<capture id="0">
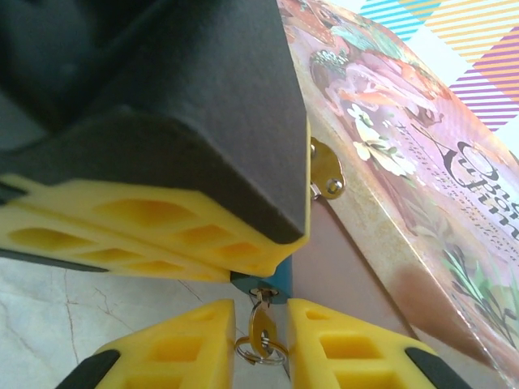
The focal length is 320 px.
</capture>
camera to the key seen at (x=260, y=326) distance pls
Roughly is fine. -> About 4 in.
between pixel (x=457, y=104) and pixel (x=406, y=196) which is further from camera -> Pixel (x=457, y=104).
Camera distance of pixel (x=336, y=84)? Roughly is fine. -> About 5 in.
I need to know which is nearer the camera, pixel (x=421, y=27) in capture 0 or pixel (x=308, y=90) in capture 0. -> Pixel (x=308, y=90) in capture 0.
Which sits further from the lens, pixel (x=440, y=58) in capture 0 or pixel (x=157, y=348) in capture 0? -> Pixel (x=440, y=58) in capture 0.
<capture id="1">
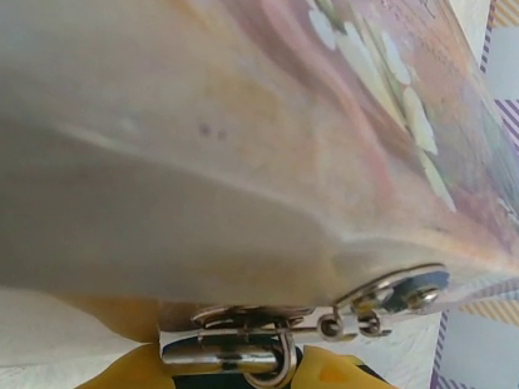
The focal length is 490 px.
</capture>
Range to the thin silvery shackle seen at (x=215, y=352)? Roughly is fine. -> About 3 in.
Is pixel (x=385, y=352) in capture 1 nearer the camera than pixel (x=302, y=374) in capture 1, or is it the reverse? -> Pixel (x=302, y=374) in capture 1.
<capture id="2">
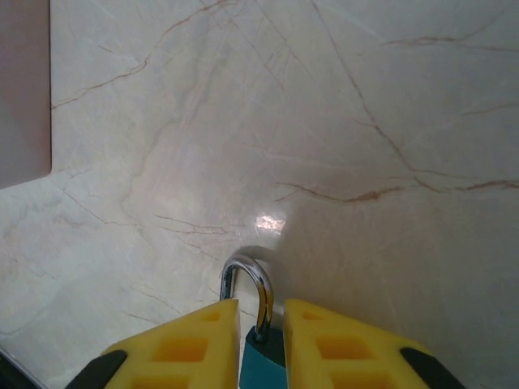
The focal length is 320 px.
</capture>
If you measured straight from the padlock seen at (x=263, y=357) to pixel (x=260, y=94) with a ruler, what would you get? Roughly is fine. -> About 3 in.
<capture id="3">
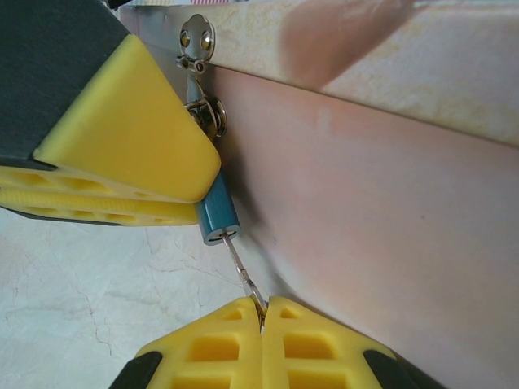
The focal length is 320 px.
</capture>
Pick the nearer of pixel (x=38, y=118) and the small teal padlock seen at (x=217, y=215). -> Pixel (x=38, y=118).
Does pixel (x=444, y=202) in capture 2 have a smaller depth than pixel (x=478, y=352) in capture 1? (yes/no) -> Yes.
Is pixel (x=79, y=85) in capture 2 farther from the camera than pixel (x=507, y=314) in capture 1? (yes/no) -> No.
